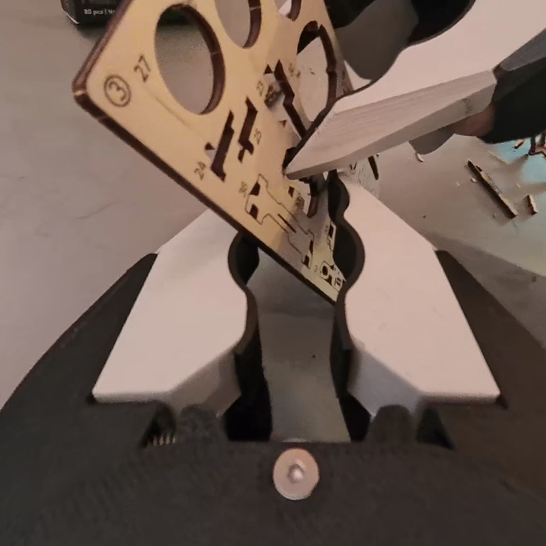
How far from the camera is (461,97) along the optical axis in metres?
0.09

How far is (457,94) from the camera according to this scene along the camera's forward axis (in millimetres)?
92

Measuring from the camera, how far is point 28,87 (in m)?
0.19

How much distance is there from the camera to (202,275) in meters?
0.09

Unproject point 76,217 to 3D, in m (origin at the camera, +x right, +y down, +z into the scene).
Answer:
(-0.087, -0.029, 0.171)

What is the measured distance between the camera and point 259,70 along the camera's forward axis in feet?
0.30

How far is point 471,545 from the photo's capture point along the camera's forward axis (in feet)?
0.16

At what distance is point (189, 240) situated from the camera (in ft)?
0.33

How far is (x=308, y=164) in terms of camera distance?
0.361 feet

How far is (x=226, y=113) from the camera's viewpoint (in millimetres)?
83

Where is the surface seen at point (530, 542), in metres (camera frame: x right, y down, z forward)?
(0.030, 0.030, 0.047)

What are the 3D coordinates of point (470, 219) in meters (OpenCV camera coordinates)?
(0.144, -0.043, 0.257)
